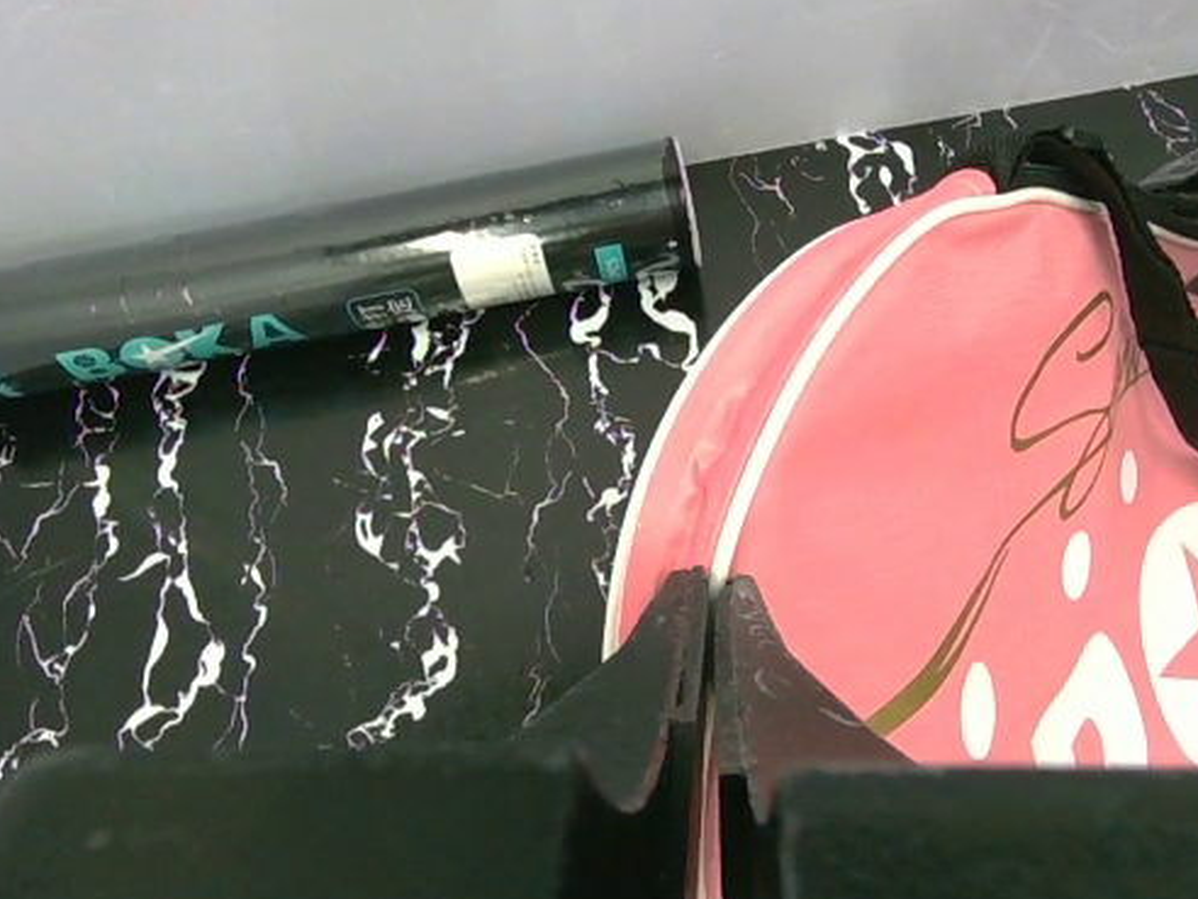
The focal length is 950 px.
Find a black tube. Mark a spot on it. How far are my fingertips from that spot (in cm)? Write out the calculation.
Where the fingertips would meet: pixel (709, 600), depth ~ 14.9 cm
Black tube: pixel (329, 286), depth ~ 45.6 cm
Ahead = object depth - fingertip depth = 45.6 - 14.9 = 30.7 cm
Right of the fingertips ~ -18.7 cm
Down from the fingertips ~ -11.1 cm
Distance = sqrt(ahead**2 + right**2 + down**2) = sqrt(30.7**2 + (-18.7)**2 + (-11.1)**2) = 37.6 cm
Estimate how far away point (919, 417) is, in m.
0.194
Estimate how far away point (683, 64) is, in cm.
47.9
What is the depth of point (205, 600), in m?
0.440
